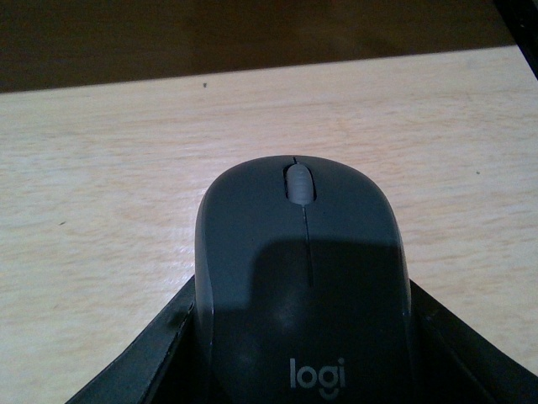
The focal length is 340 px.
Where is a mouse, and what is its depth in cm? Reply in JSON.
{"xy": [303, 316], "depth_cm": 7.2}
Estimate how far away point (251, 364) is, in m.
0.068
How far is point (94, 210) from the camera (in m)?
0.119
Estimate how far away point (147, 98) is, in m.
0.140
